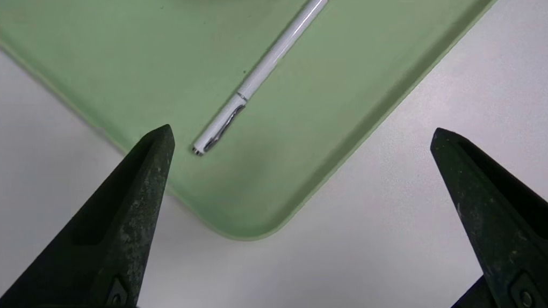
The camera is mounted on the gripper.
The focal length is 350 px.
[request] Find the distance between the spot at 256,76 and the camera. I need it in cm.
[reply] 22.4 centimeters
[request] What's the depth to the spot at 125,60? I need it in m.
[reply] 0.220 meters
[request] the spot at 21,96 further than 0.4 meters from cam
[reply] no
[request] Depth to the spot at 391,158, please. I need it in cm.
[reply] 23.9 centimeters
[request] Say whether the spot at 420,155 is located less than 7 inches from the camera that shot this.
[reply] no
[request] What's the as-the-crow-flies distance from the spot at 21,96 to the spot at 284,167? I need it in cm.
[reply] 17.6 centimeters
